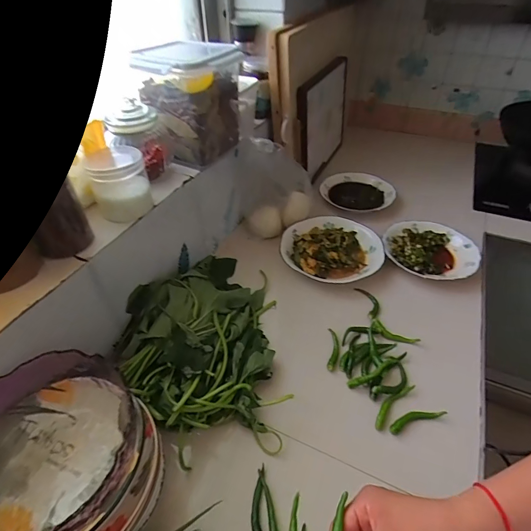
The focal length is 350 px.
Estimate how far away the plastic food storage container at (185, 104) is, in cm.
63.7
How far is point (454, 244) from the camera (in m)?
0.737
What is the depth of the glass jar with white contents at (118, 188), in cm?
53.9
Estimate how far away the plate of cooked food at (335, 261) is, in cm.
75.6
